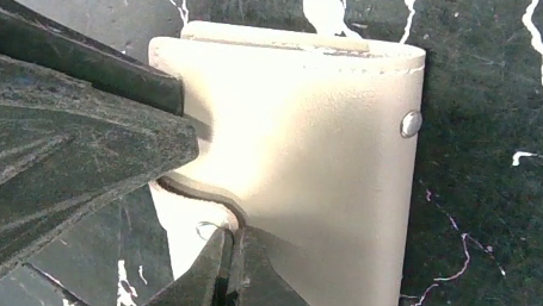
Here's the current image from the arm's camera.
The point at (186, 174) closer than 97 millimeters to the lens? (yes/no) no
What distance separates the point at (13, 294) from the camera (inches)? 11.8 inches
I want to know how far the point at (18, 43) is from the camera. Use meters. 0.116 meters
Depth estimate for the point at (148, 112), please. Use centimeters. 12.1 centimeters
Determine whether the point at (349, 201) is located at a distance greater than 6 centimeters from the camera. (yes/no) yes
